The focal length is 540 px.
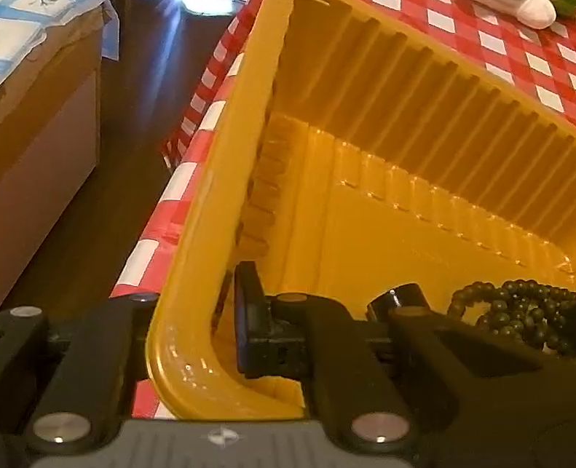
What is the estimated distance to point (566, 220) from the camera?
0.309 m

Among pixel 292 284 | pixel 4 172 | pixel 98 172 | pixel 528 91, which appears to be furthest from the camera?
pixel 98 172

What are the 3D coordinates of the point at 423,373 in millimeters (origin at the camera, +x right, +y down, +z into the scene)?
(21, 21, 79)

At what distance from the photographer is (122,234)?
109.5 cm

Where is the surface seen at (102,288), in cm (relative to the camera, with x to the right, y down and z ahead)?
(-35.8, 11.4, 102.0)

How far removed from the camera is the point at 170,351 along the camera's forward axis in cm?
10.9

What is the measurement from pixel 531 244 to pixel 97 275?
89.3 centimetres

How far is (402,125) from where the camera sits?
272 mm

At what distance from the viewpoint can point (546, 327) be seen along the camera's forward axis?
0.766 feet

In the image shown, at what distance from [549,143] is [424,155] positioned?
7.3 centimetres

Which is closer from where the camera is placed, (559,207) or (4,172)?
(559,207)

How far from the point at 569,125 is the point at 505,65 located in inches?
7.57

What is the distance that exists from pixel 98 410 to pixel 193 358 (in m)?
0.047

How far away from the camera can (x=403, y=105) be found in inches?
10.40

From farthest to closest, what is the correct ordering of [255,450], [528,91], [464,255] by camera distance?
1. [528,91]
2. [464,255]
3. [255,450]

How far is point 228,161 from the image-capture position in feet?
0.483

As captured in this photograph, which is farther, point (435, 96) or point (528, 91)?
point (528, 91)

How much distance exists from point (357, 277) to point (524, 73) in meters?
0.322

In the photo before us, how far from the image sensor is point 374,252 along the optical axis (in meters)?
0.251

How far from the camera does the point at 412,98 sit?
0.858ft

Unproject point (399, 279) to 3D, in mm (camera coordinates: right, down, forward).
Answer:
(52, 22, 249)

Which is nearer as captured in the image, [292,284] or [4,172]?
[292,284]
